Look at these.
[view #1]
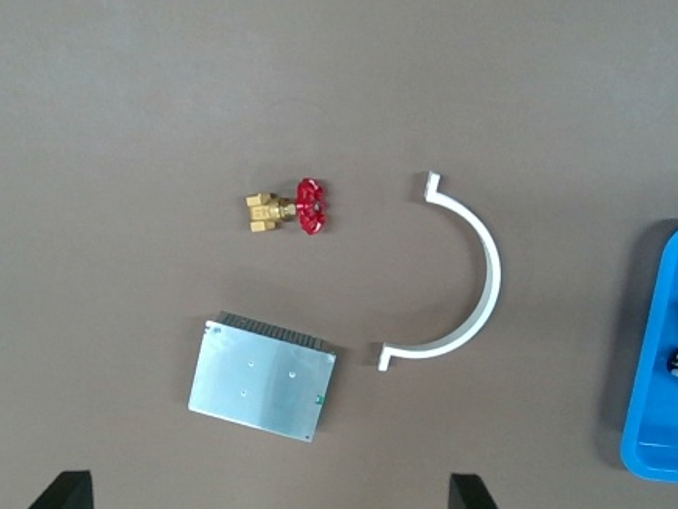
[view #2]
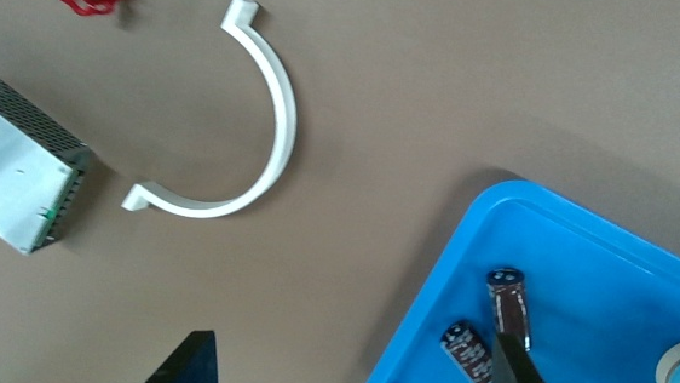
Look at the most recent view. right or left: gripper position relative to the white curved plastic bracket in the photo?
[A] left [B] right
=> [B]
